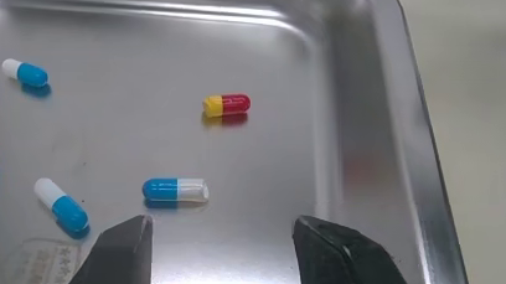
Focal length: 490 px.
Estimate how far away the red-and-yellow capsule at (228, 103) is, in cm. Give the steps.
Real size ≈ 1.7 cm
Edge pixels: (203, 107), (249, 101)
Apparent size = √((249 - 203)² + (107 - 101)²) = 46 px
Depth = focal length · real size / apparent size = 490 · 1.7 / 46 = 18.1 cm
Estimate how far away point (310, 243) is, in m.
0.09
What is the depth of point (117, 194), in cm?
16.1
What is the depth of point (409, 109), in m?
0.15
